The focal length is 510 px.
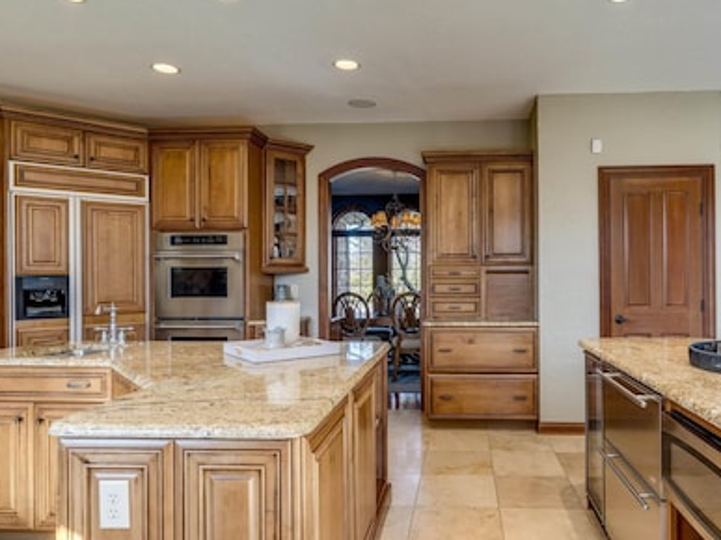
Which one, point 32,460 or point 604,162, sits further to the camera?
point 604,162

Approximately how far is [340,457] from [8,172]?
11.8 feet

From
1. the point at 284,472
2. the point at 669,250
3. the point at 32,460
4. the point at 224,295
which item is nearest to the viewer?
the point at 284,472

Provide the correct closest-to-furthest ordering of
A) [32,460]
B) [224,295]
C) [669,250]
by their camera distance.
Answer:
[32,460] → [669,250] → [224,295]

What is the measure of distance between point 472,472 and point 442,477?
210mm

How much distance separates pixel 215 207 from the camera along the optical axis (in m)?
4.45

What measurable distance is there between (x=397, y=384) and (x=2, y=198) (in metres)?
3.80

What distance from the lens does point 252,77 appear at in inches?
150

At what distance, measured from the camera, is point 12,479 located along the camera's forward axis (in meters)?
2.46

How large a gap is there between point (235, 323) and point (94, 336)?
1.01 m

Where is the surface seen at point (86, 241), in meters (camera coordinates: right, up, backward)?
(-2.02, 0.21, -4.22)

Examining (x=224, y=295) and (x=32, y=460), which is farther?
(x=224, y=295)

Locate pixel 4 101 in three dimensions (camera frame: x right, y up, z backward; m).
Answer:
(-2.77, 1.33, -4.58)

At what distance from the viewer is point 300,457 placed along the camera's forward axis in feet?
4.18

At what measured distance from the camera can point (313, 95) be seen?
4.15m

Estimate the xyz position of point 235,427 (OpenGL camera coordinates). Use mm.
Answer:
(-289, -379, -1273)

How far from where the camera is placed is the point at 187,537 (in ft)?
4.31

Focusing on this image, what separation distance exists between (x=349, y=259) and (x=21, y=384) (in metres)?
6.98

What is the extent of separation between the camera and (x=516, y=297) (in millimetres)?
4266

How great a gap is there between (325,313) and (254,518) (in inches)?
143

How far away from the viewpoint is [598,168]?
3.74 meters

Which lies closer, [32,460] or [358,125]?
[32,460]

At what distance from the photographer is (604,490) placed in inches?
83.0
